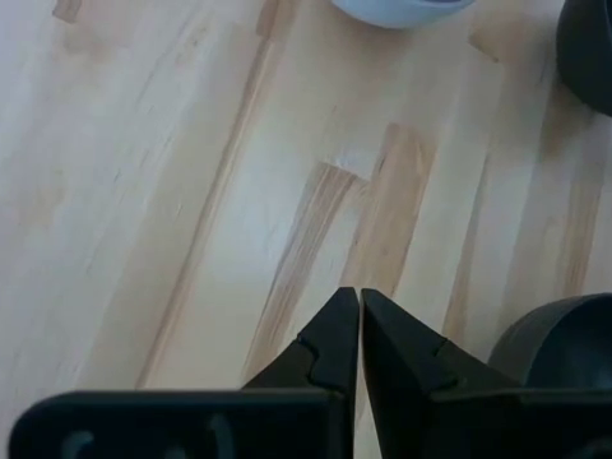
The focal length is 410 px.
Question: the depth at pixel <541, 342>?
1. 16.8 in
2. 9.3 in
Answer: 2.

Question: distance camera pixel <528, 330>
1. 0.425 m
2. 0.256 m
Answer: 2.

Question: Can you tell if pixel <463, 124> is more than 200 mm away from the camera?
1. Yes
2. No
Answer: 1.

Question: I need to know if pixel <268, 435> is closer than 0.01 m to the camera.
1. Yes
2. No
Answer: 2.

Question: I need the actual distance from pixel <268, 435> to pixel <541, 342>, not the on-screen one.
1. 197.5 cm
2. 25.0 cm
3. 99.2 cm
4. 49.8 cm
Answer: 2.

